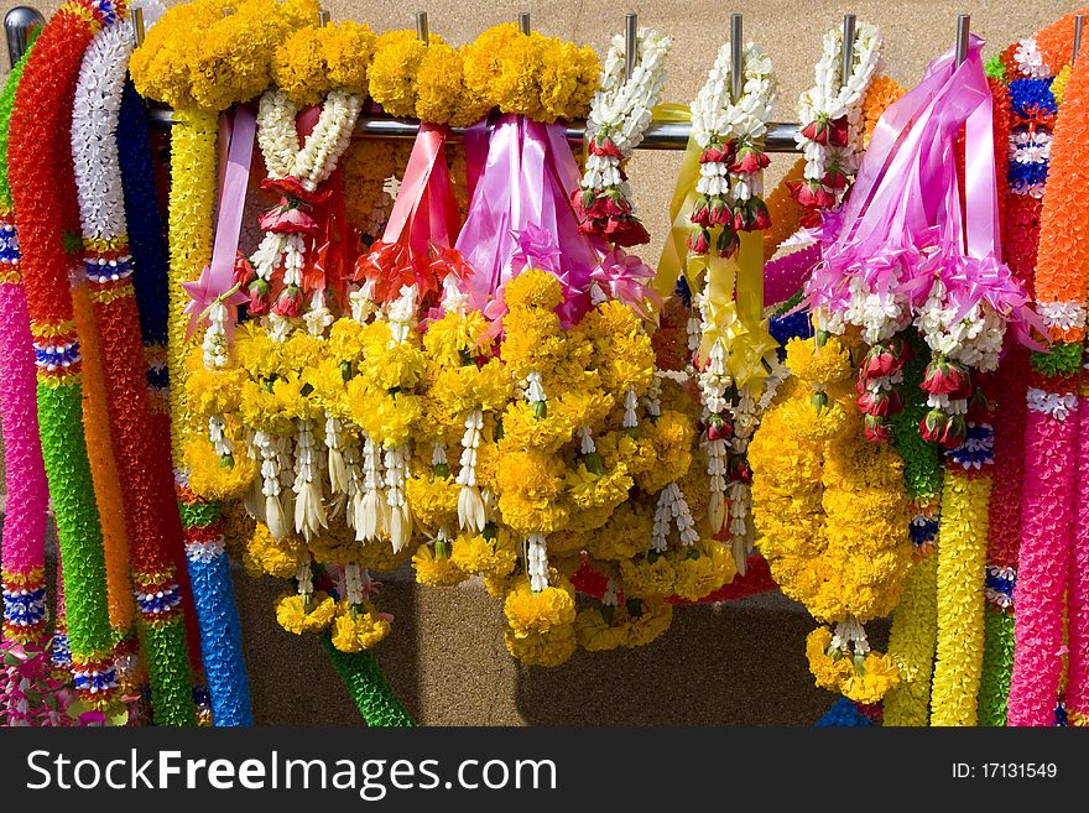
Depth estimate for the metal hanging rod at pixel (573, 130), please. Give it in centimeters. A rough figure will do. about 168 cm
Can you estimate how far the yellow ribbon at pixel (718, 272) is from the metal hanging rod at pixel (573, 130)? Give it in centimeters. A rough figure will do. about 17 cm
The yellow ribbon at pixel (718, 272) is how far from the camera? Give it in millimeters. about 1673 mm
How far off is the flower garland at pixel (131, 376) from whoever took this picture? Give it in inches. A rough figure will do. about 69 in
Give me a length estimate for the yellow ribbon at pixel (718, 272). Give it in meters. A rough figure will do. about 0.25 m
